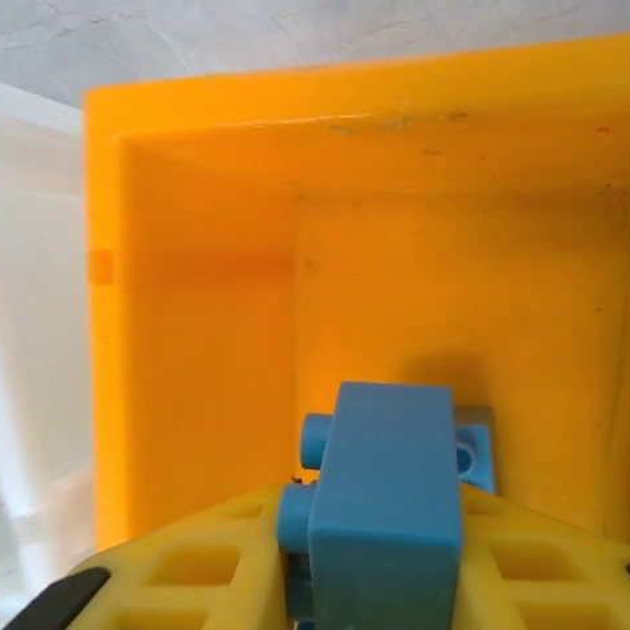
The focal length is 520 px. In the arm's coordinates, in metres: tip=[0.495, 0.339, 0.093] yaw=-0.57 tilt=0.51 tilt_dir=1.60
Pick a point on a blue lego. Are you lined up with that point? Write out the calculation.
Blue lego: at (382, 512)
Going straight down, the gripper lands at: (364, 511)
Offset right in the image ≈ 0.011 m
Offset up in the image ≈ 0.011 m
Image right, in the arm's axes = (cos(yaw), sin(yaw)) = (cos(-0.57), sin(-0.57)) = (0.842, -0.540)
Image up, in the arm's axes = (-sin(yaw), cos(yaw)) = (0.540, 0.842)
Move = offset right * image right + offset up * image up = 0.011 * (0.842, -0.540) + 0.011 * (0.540, 0.842) = (0.015, 0.003) m
Target = tip + move = (0.495, 0.339) + (0.015, 0.003) = (0.510, 0.342) m
Length of the move = sqrt(0.015^2 + 0.003^2) = 0.015 m
Lined up (within 0.02 m)? 0.015 < 0.02, so yes
